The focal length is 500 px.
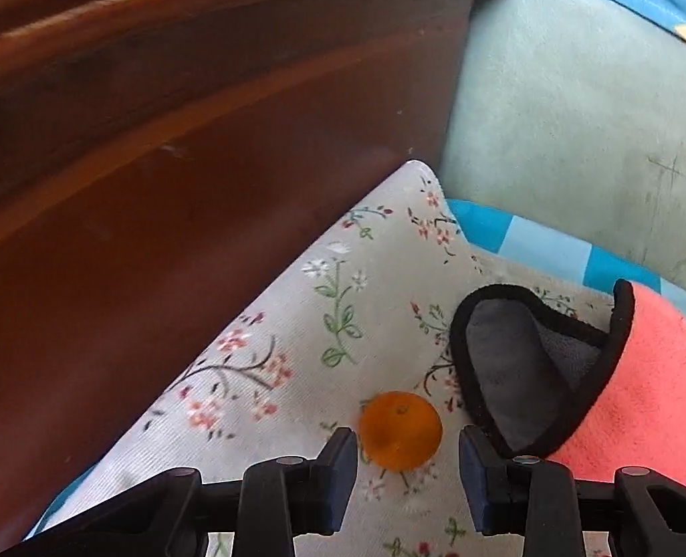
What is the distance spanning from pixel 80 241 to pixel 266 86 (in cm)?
7.4

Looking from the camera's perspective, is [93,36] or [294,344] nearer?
[93,36]

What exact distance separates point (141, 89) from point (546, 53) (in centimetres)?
25.4

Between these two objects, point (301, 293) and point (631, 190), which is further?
point (631, 190)

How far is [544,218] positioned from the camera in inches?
12.89

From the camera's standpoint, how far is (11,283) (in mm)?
99

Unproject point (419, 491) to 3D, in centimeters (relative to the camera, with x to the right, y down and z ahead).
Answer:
(2.7, 7.8, 17.0)

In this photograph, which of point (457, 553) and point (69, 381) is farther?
point (457, 553)

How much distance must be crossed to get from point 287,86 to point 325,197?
0.066 m

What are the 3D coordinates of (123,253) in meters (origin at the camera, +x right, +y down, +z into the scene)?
(-0.061, -0.008, 0.129)

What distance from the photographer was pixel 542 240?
11.67 inches

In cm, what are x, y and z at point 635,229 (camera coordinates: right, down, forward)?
(19.3, -3.6, 29.0)

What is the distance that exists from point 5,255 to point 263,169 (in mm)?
94

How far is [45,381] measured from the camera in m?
0.118

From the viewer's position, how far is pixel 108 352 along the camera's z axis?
13.6 centimetres

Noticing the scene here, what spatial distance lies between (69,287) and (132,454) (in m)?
0.055

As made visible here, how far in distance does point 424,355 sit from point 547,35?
0.209 m

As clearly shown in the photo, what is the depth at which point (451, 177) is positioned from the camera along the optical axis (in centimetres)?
35.6

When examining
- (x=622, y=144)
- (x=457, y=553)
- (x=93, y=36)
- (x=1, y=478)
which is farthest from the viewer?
(x=622, y=144)

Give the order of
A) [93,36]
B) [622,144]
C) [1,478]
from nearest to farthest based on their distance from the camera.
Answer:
[93,36], [1,478], [622,144]

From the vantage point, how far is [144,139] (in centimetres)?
11.9

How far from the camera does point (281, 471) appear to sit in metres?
0.098

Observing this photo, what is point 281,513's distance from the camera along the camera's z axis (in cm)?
8.1
